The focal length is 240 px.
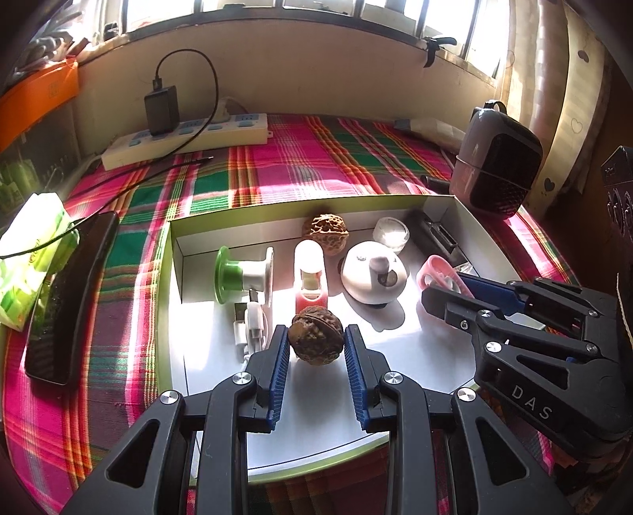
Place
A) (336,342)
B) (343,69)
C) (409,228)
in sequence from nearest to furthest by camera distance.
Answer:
(336,342), (409,228), (343,69)

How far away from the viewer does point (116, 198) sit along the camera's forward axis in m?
0.179

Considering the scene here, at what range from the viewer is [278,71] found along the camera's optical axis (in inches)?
12.41

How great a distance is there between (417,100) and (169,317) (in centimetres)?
56.6

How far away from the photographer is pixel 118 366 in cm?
10.4

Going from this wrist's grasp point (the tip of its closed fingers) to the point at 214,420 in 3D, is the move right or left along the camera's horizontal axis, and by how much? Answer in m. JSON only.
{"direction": "left", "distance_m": 0.029}

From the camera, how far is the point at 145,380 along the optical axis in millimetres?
104

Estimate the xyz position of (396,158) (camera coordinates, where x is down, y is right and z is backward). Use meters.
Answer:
(-0.163, 0.118, -0.319)

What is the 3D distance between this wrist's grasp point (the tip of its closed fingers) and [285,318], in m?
0.021

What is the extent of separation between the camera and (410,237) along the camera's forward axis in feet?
0.650

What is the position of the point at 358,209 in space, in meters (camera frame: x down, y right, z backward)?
(-0.045, 0.032, -0.177)

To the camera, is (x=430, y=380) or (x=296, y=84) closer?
(x=430, y=380)

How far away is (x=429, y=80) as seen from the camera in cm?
35.9

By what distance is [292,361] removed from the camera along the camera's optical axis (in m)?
0.126

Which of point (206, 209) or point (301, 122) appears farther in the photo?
point (301, 122)

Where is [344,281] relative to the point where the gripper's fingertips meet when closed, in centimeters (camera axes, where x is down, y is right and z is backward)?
(-2.7, 1.8, -2.6)

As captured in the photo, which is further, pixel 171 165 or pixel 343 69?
pixel 343 69

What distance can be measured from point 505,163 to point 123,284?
371mm

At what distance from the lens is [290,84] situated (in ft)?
1.114

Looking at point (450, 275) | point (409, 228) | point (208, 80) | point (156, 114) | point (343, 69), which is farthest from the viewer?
point (343, 69)

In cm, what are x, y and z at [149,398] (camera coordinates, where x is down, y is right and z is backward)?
(7.1, -9.2, -9.7)

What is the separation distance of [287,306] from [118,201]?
224 mm

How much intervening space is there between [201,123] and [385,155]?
0.268 metres

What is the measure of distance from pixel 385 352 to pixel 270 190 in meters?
0.171

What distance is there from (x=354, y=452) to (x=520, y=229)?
0.369m

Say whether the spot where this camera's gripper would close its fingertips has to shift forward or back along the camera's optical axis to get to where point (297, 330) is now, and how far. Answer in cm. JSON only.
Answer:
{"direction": "back", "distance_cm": 2.2}

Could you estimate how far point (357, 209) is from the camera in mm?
177
